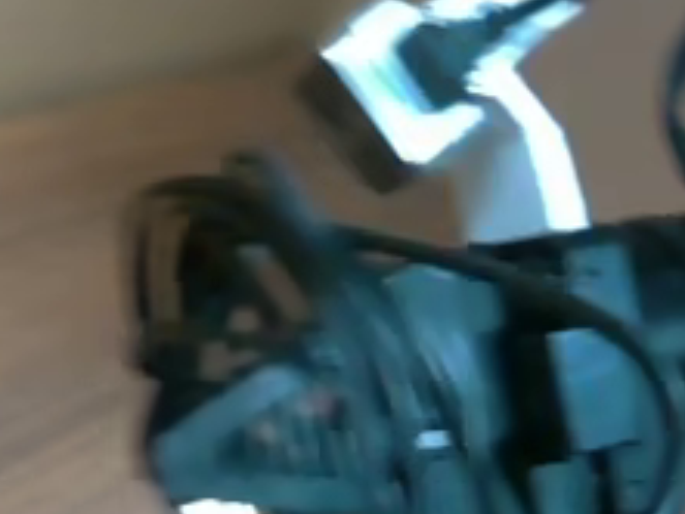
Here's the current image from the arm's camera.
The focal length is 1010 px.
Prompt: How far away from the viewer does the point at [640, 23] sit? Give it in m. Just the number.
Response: 0.908

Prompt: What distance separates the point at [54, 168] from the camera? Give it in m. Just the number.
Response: 0.656

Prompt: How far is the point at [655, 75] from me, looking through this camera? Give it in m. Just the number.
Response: 0.916

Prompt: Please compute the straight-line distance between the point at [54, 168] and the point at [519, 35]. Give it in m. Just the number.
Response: 0.471

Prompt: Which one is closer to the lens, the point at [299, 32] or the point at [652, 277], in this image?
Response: point at [652, 277]

